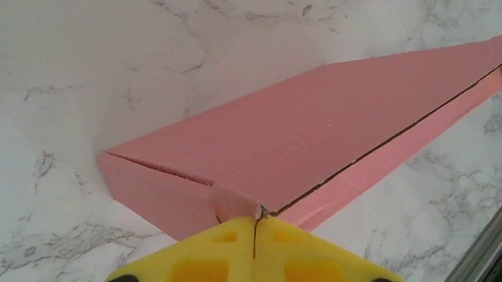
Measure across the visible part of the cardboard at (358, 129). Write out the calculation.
Physical size ~ 18.8 cm
Endpoints: (141, 215), (501, 74)
Apparent size = sqrt((501 - 141)**2 + (215 - 74)**2) = 387 px
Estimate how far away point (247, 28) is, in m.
0.273
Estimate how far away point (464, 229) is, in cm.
41.9
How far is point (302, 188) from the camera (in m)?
0.102
